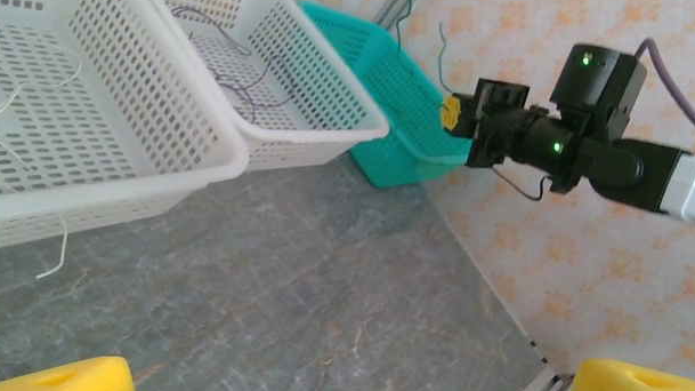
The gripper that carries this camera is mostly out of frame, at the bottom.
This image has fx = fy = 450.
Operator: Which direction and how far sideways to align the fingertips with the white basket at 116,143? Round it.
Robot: left 9 inches
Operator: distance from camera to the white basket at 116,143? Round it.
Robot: 18 inches
